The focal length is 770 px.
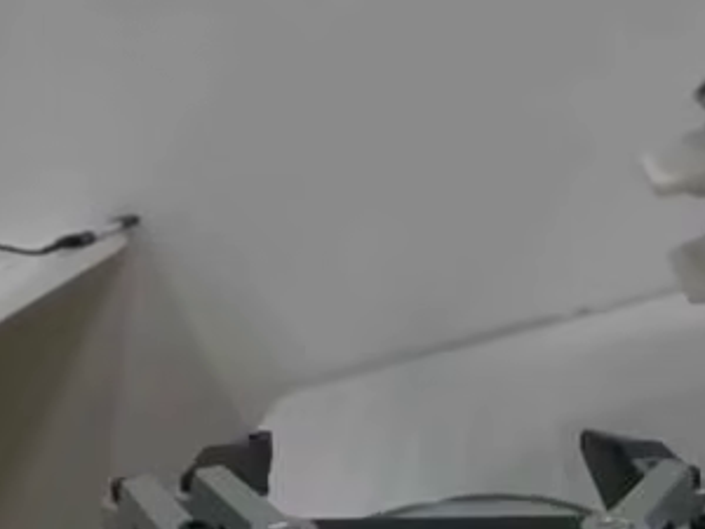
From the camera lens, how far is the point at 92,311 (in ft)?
2.71

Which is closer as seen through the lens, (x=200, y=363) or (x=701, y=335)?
(x=701, y=335)

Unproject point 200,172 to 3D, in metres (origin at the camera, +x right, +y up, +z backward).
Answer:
(-0.148, 0.090, -0.767)

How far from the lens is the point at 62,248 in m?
0.72

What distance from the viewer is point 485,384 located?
668mm

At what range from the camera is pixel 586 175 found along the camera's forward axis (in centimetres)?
71.1

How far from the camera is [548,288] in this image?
746 mm

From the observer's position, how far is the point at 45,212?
0.81 meters

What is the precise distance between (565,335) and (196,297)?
0.37m

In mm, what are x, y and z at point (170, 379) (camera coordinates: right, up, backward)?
(-193, -123, -833)

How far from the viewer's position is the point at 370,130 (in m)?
0.73

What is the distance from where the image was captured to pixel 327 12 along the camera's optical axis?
0.71m

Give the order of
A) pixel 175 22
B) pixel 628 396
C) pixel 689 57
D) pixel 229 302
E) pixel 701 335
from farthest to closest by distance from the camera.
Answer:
pixel 229 302 → pixel 175 22 → pixel 689 57 → pixel 701 335 → pixel 628 396

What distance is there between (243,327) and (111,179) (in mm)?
199

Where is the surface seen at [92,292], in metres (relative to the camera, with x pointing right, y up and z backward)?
(-0.270, -0.030, -0.818)

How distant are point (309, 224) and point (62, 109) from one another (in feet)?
0.88

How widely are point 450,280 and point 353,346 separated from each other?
0.12m

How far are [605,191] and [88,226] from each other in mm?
515

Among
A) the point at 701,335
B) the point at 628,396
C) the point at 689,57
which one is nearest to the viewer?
the point at 628,396

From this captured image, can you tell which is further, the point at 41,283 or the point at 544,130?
the point at 544,130

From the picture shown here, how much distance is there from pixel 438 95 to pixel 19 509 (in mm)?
665

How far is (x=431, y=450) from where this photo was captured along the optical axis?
0.59m

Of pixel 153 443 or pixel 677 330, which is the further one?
pixel 153 443
